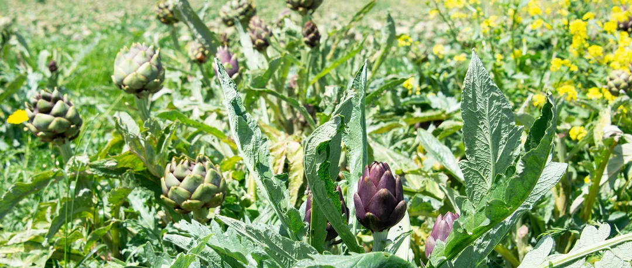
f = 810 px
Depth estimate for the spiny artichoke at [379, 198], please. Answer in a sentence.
The spiny artichoke at [379, 198] is at a depth of 98.7 cm.
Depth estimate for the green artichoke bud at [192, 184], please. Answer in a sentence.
The green artichoke bud at [192, 184] is at a depth of 124.3 cm.
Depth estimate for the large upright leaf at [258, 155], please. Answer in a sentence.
The large upright leaf at [258, 155] is at a depth of 104.6 cm.
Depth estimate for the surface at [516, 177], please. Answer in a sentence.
The surface at [516, 177] is at a depth of 92.0 cm.
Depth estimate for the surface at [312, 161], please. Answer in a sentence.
The surface at [312, 161] is at a depth of 96.0 cm.
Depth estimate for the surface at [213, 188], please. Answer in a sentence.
The surface at [213, 188] is at a depth of 125.1 cm.
